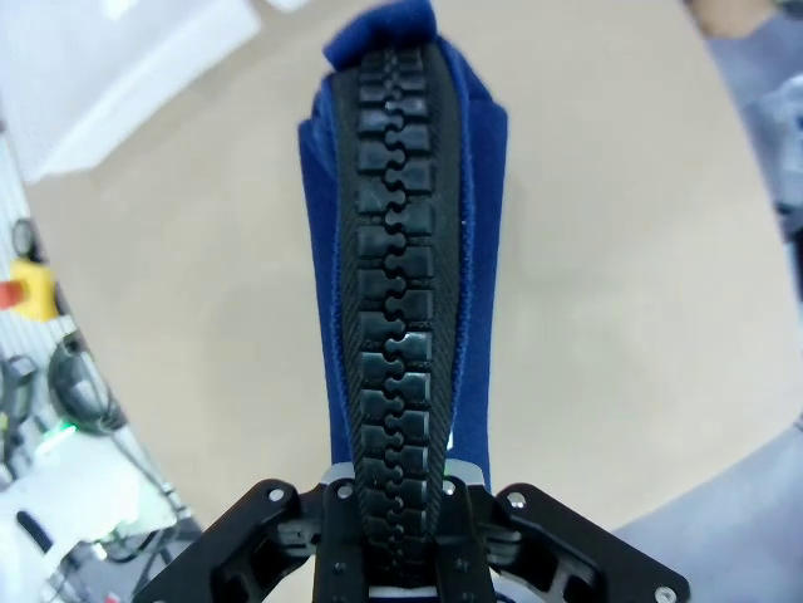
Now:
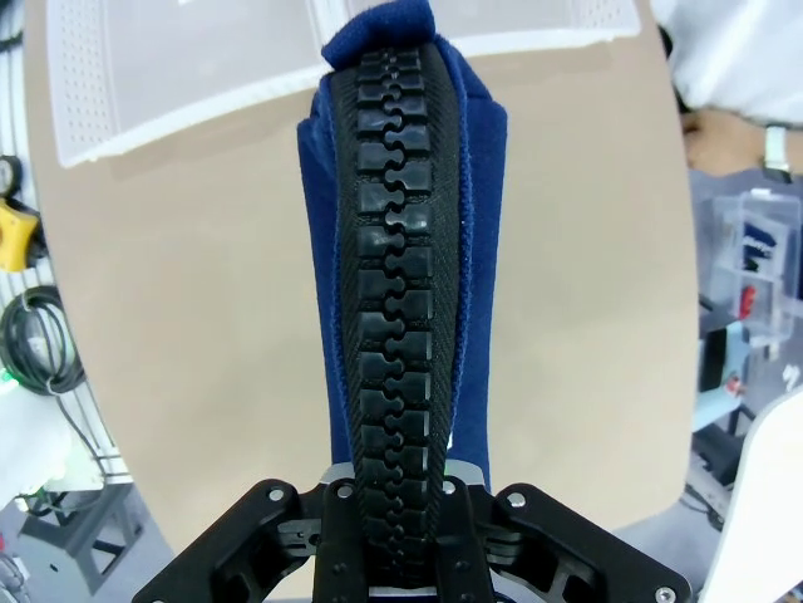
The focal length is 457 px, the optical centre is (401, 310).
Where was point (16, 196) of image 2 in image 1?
[41, 252]
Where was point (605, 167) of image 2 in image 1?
[586, 20]
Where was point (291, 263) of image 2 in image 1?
[274, 215]
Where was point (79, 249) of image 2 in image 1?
[81, 267]
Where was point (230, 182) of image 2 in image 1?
[198, 154]
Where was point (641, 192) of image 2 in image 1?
[639, 37]
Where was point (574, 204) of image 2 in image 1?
[564, 66]
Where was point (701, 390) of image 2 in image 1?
[802, 298]
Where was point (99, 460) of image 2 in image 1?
[168, 495]
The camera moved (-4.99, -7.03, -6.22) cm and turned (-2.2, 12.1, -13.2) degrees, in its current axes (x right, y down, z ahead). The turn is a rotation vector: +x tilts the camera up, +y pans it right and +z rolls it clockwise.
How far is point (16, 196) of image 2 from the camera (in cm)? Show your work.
Match in image 1: (41, 252)
Lens distortion: too large to triangulate
Estimated depth ≈ 43.8 cm
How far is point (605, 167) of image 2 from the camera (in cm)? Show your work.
Match in image 1: (586, 20)
Lens distortion: too large to triangulate
Estimated depth ≈ 34.8 cm
